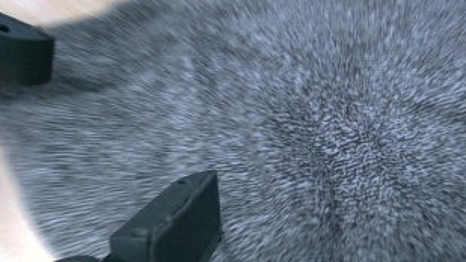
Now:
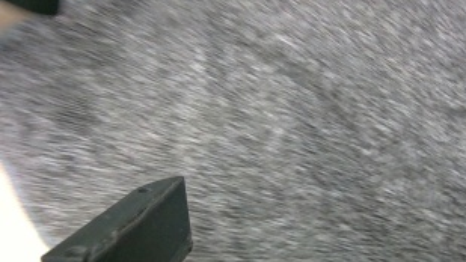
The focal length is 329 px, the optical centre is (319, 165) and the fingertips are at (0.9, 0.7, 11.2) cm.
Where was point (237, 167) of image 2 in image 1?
[225, 172]
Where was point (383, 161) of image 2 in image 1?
[346, 162]
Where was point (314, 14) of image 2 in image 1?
[292, 15]
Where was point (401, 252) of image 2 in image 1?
[358, 247]
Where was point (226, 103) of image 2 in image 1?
[218, 112]
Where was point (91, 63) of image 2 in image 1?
[93, 87]
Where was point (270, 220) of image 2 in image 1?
[252, 218]
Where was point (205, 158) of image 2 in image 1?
[197, 165]
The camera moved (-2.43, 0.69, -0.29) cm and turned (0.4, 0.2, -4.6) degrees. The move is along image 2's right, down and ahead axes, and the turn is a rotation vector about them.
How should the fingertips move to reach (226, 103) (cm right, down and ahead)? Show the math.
Match in image 1: (218, 112)
Lens distortion: small
Without the rotation = (218, 112) rotated by (-0.4, -0.2, 4.6) degrees = (221, 106)
Disparity in x = 221 - 226 = -5 px, too small to triangulate
Depth by eye ≈ 16.7 cm
Right of the camera = (x - centre x) · depth / focal length = (226 - 319) · 16.7 / 329 = -4.7 cm
Down from the camera = (y - centre y) · depth / focal length = (103 - 165) · 16.7 / 329 = -3.1 cm
From the fingertips = (right, down, depth) - fingertips = (-4.7, -3.1, 16.7) - (0.9, 0.7, 11.2) = (-5.6, -3.8, 5.5) cm
Is that point where the fingertips would close? no
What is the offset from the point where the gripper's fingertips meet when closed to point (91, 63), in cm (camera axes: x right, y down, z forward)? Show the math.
Match in image 1: (93, 87)
Lens distortion: small
Without the rotation = (93, 87) rotated by (-0.4, -0.2, 4.6) degrees = (99, 71)
Disparity in x = 99 - 91 = 8 px, too small to triangulate
Depth by eye ≈ 18.8 cm
Right of the camera ≈ -13.2 cm
Down from the camera ≈ -5.9 cm
From the fingertips = (right, down, depth) - fingertips = (-13.2, -5.9, 18.8) - (0.9, 0.7, 11.2) = (-14.1, -6.6, 7.6) cm
Is that point where the fingertips would close? no
